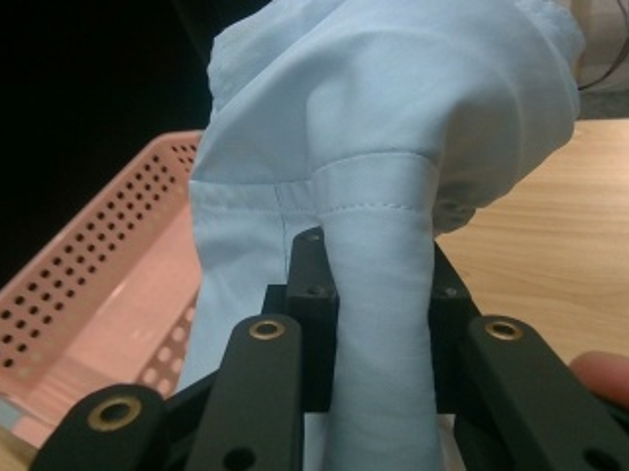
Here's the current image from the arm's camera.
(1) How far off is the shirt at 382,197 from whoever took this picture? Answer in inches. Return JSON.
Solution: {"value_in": 3.1}
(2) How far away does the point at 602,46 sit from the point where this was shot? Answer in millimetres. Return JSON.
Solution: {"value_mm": 1473}
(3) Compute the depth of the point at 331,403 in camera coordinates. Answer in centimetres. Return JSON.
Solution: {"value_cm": 7.7}
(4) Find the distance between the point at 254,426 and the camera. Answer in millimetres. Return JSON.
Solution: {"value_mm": 53}
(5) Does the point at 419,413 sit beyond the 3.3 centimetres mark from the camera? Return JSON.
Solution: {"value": true}
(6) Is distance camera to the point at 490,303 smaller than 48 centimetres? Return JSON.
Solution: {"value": true}
